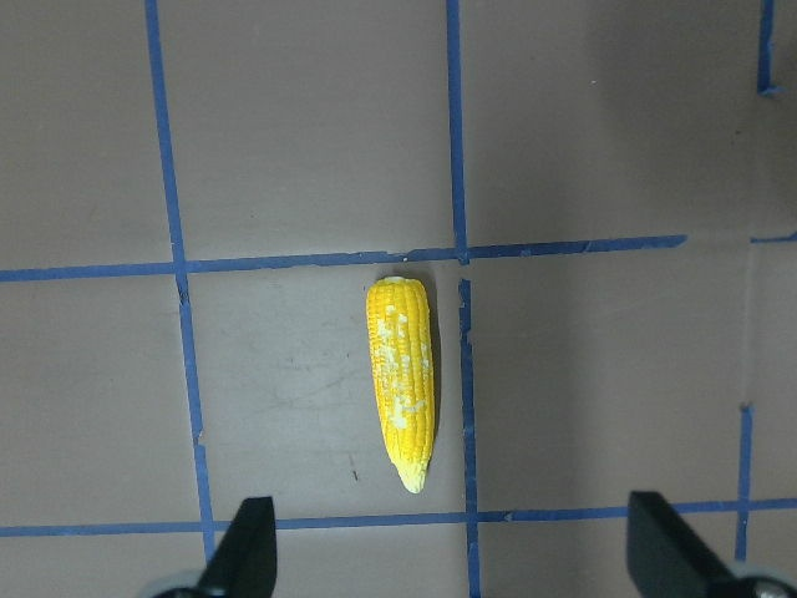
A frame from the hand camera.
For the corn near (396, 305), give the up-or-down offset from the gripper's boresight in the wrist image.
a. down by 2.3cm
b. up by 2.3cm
b. up by 2.3cm
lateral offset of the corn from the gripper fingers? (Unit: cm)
left by 1.7cm
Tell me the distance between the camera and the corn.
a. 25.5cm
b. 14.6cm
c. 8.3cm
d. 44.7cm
d. 44.7cm
